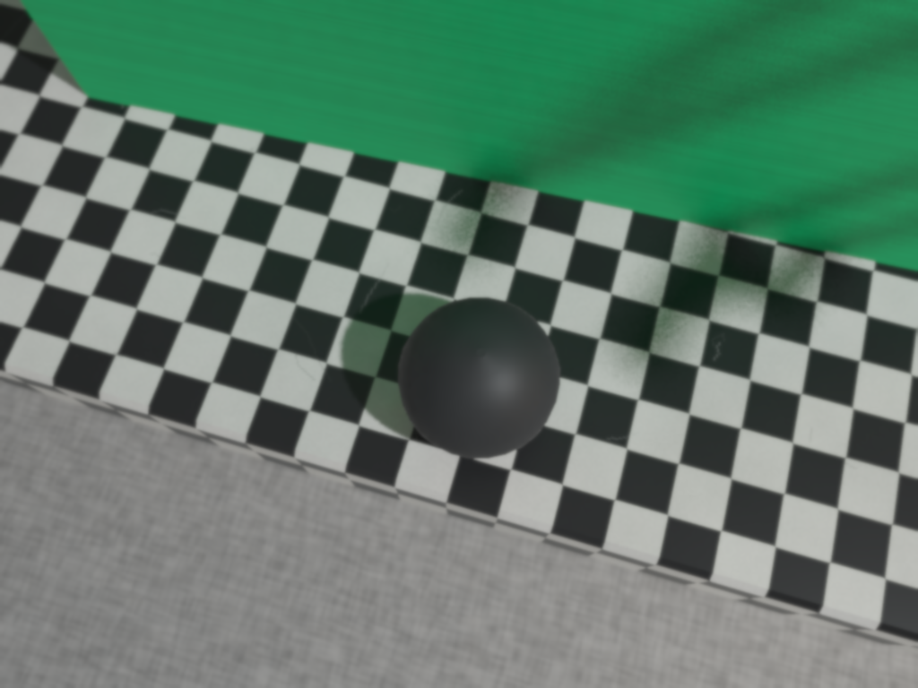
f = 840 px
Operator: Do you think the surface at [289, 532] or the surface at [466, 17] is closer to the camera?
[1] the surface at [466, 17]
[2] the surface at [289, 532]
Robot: [1]
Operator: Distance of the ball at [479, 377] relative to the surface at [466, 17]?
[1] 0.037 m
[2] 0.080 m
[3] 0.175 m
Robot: [2]
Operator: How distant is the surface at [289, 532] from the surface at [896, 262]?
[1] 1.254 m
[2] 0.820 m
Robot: [2]
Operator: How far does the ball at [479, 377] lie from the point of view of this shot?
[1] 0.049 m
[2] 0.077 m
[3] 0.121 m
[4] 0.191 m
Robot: [4]
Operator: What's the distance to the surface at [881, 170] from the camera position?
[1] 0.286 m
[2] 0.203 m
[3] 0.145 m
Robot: [2]
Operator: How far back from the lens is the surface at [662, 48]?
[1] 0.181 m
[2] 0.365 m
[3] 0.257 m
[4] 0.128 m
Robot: [1]
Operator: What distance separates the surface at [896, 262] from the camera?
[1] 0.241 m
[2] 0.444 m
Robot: [1]
